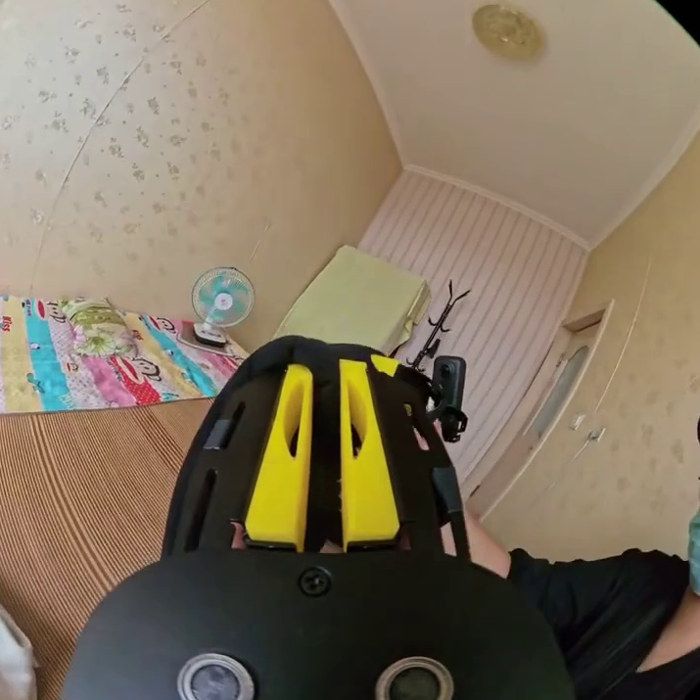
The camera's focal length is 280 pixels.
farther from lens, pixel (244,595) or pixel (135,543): Pixel (135,543).
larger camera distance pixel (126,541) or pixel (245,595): Pixel (126,541).
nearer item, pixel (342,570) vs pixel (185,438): Pixel (342,570).
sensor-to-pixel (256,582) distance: 1.6 in.
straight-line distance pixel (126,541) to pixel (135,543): 0.8 in.
